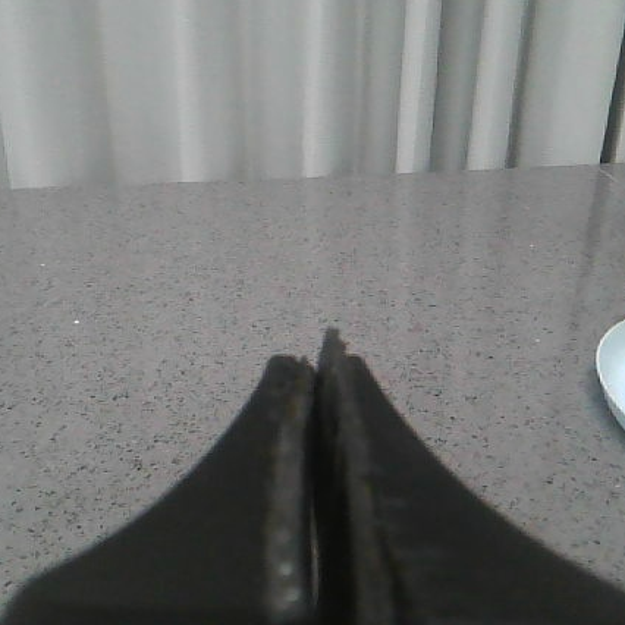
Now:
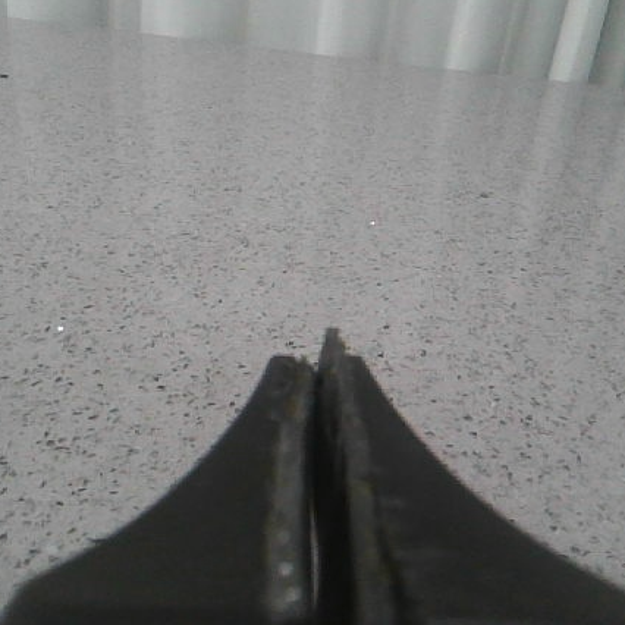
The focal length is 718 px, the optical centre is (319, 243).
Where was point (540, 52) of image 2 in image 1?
[384, 154]
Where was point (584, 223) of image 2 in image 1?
[425, 370]
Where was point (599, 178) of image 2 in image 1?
[437, 306]
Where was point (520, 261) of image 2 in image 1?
hidden
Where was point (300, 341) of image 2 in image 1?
hidden
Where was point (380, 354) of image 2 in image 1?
hidden
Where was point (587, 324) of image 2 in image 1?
hidden
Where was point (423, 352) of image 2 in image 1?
hidden
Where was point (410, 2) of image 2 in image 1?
[262, 128]
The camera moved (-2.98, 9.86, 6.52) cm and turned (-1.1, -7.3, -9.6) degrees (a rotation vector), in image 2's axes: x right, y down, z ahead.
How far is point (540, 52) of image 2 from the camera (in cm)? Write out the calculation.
Match in image 1: (384, 154)
Lens distortion: small
Corrected for the turn = (384, 154) rotated by (1.1, 7.3, 9.6) degrees = (493, 158)
Parallax in y = 158 − 52 = 106 px
Pixels from centre = 158 − 243 = -85 px
Depth = (focal length × move down − pixels from centre × move ahead) ÷ parallax = (718 × 9.86 − (-85) × 6.52) ÷ 106 = (7079.48 − (-554.2)) ÷ 106 = 7633.68 ÷ 106 = 72.0 cm
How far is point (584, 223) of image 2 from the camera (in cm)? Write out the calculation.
Match in image 1: (425, 370)
Lens distortion: small
Corrected for the turn = (425, 370) rotated by (1.1, 7.3, 9.6) degrees = (497, 383)
Parallax in y = 383 − 223 = 160 px
Pixels from centre = 383 − 243 = 140 px
Depth = (focal length × move down − pixels from centre × move ahead) ÷ parallax = (718 × 9.86 − 140 × 6.52) ÷ 160 = (7079.48 − 912.8) ÷ 160 = 6166.68 ÷ 160 = 38.5 cm
